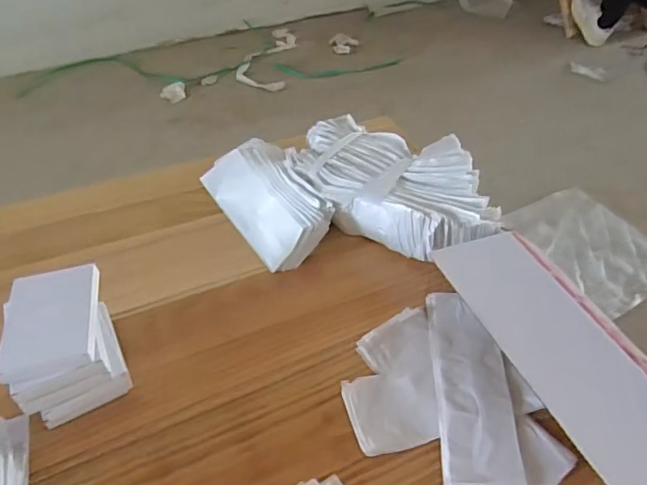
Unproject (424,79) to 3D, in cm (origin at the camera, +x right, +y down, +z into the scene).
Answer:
(44.3, -71.6, 233.2)

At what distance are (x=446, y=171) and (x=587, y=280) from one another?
0.824 meters

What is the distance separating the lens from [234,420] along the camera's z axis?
60.2 centimetres

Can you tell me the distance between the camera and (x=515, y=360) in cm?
53.6

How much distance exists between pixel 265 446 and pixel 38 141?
7.260ft

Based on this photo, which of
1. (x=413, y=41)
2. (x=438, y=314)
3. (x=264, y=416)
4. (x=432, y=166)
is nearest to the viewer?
(x=264, y=416)

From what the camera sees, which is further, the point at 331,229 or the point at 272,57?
the point at 272,57

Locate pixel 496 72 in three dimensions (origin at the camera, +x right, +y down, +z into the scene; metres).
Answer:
(0.778, -0.767, 2.378)

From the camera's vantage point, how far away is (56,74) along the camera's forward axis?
234.8cm

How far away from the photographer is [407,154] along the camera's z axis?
0.808m

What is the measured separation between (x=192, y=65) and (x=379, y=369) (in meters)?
2.234

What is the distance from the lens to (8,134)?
226.8 centimetres

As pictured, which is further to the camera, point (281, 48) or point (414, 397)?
point (281, 48)

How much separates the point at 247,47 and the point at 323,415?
217.6 centimetres

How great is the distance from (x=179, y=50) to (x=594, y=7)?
190.1 cm

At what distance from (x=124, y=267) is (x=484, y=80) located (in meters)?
2.023

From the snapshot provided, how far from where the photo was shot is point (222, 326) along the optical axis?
2.249ft

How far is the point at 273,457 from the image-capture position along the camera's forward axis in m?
0.574

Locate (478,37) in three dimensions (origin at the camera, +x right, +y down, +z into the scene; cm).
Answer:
(67.4, -89.1, 229.8)

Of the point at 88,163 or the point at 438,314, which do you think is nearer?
the point at 438,314

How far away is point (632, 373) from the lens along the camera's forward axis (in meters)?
0.518

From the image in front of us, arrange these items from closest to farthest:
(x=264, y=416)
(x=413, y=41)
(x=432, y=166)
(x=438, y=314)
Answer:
(x=264, y=416) < (x=438, y=314) < (x=432, y=166) < (x=413, y=41)

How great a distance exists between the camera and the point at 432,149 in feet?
2.670
